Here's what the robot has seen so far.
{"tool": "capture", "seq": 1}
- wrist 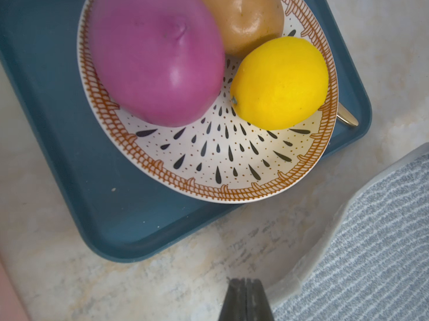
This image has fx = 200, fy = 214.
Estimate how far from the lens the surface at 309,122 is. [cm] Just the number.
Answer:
18.1
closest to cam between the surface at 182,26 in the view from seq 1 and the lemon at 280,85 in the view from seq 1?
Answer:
surface at 182,26 in the view from seq 1
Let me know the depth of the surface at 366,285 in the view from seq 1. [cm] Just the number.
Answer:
18.3
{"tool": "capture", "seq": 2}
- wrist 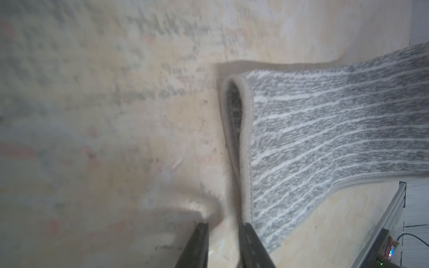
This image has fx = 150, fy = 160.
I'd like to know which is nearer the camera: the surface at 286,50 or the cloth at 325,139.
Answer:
surface at 286,50
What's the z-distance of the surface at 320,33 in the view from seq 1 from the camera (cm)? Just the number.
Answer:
18.2
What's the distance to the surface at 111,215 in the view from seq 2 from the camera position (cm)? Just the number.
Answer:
6.8
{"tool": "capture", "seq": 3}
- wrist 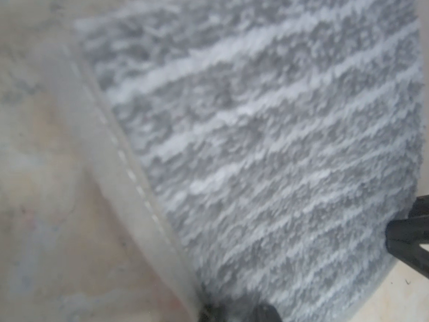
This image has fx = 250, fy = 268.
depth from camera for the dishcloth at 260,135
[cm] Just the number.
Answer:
7.0
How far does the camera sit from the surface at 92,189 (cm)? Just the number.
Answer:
8.2
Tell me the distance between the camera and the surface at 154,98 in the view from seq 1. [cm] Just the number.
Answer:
12.2
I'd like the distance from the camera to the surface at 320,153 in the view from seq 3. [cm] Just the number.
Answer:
8.0
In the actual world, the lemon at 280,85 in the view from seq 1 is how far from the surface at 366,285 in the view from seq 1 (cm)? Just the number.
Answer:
20.9
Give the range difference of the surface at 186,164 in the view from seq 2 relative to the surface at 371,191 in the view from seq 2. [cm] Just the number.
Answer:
-20.1
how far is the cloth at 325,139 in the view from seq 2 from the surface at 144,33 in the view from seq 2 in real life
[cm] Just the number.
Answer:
16.8
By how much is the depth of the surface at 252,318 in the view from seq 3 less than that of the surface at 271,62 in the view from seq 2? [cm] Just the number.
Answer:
2.1
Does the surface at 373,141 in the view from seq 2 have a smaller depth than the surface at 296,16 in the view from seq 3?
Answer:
no
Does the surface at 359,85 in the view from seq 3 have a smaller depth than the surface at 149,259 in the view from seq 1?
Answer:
yes
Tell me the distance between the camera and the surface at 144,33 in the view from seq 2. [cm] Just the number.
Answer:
6.9
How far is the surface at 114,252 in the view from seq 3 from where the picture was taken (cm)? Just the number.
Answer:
8.5
